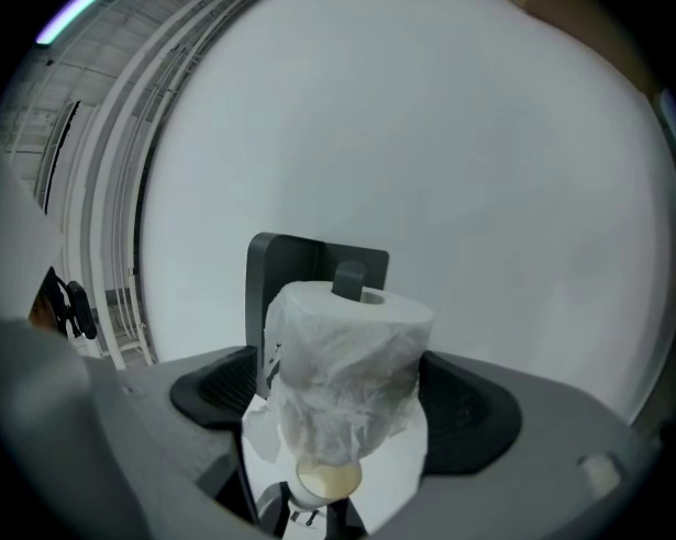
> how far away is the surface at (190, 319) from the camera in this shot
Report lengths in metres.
0.393
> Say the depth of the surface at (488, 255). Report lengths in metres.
0.144
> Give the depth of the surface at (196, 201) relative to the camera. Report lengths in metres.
0.347
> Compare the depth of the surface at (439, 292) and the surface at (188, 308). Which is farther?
surface at (188, 308)
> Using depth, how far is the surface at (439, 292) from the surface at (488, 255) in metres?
0.070
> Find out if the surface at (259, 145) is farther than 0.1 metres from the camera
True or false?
True
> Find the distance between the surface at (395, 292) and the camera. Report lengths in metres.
0.185
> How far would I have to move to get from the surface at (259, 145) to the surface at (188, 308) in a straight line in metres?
0.486
